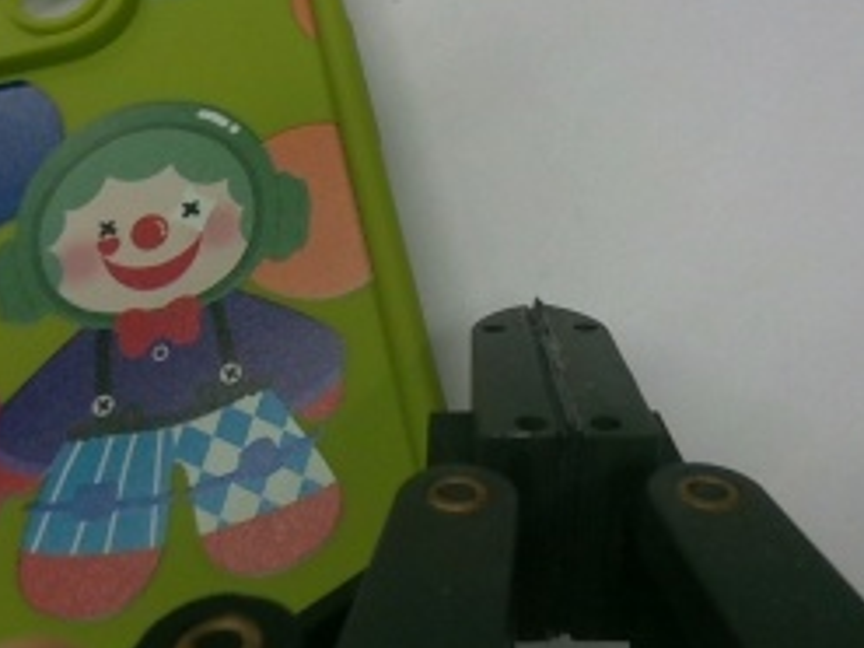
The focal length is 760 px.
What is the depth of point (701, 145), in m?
0.135
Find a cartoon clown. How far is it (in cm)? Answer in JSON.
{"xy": [197, 369], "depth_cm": 11.4}
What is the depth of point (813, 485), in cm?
11.3
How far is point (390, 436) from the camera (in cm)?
10.0
